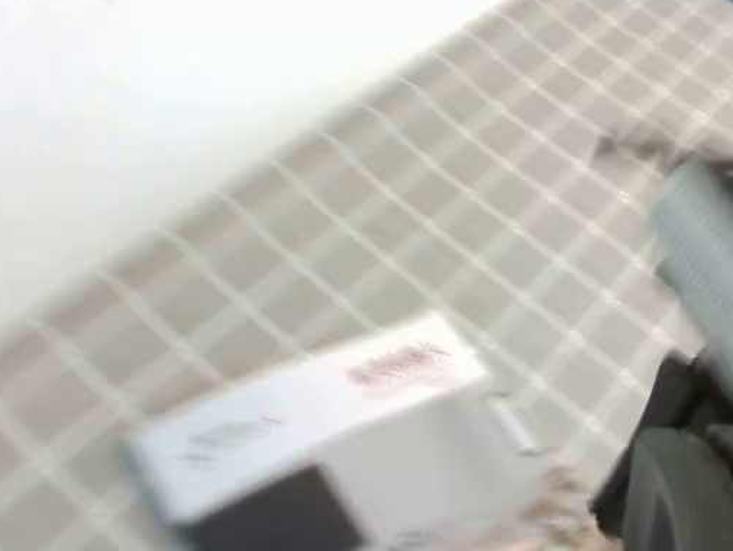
which is deeper the point at x=436, y=334 or the point at x=636, y=60
A: the point at x=636, y=60
B: the point at x=436, y=334
-> A
Along the viewing direction, how far away is the point at x=561, y=238?
A: 0.38m
B: 0.67m
-> B
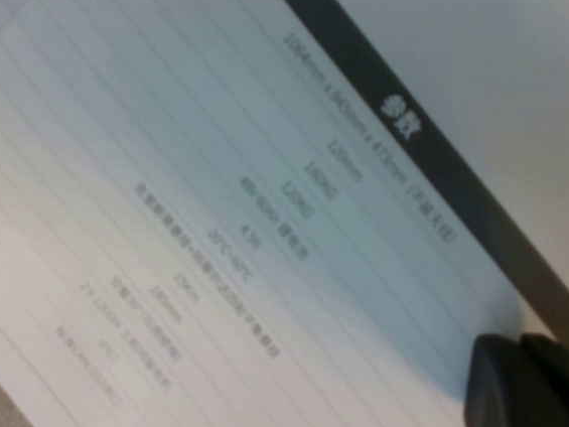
Along the viewing direction, how far away is the point at x=180, y=118?
A: 0.09m
B: 0.06m
C: 0.19m
D: 0.13m
-> D
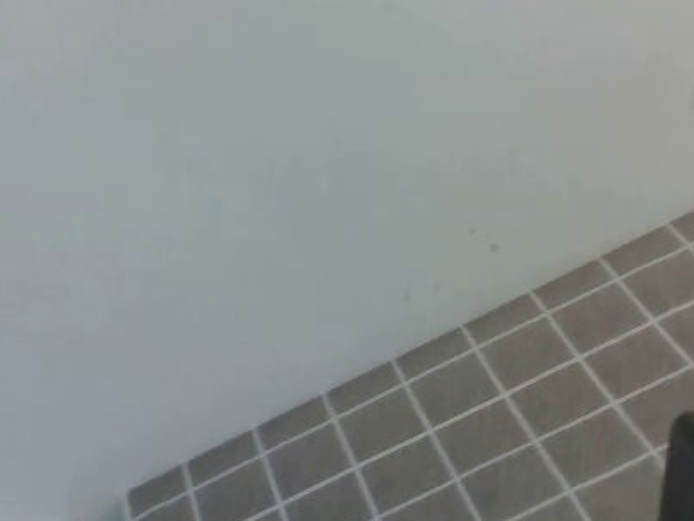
Along the viewing direction, how far away is the point at x=592, y=110?
A: 0.61m
B: 1.04m
C: 0.36m
-> A
